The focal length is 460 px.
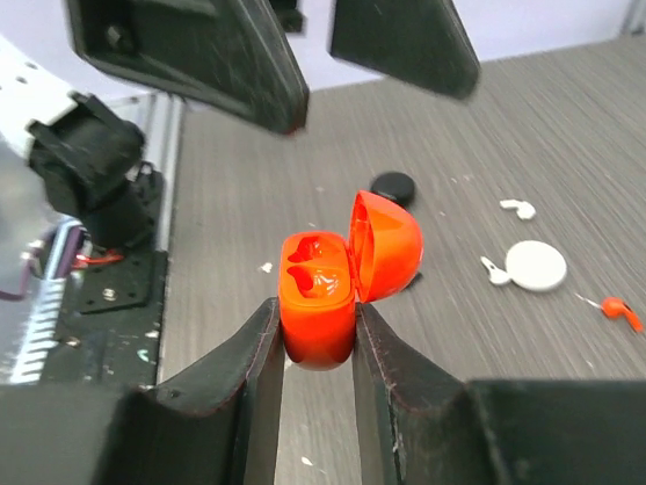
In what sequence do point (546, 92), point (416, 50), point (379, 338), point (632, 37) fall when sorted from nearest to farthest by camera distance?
point (379, 338) < point (416, 50) < point (546, 92) < point (632, 37)

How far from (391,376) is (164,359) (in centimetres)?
35.0

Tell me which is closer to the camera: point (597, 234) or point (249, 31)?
point (249, 31)

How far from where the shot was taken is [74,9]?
0.439 feet

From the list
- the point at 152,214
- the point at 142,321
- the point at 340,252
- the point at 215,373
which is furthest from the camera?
the point at 152,214

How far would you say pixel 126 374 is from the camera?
0.38m

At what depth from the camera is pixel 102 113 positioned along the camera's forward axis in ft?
1.30

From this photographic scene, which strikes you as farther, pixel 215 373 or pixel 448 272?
pixel 448 272

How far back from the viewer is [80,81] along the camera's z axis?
674mm

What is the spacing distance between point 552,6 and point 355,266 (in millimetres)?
748

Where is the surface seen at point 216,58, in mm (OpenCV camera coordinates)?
(-28, -48, 121)

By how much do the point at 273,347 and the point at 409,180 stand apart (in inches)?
15.73

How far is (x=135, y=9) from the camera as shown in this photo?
0.14 metres

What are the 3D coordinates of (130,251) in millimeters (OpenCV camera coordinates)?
(-198, 9, 469)

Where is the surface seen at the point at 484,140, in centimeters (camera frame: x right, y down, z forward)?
(19.3, -12.1, 54.7)

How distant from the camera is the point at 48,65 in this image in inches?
25.59

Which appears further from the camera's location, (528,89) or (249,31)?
(528,89)

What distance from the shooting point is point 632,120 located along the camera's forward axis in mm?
543

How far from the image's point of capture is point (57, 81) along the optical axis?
384 millimetres

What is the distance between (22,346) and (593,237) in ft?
1.78

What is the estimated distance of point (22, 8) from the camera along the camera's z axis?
0.60m

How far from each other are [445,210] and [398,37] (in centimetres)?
31.9

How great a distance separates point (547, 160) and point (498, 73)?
198 mm
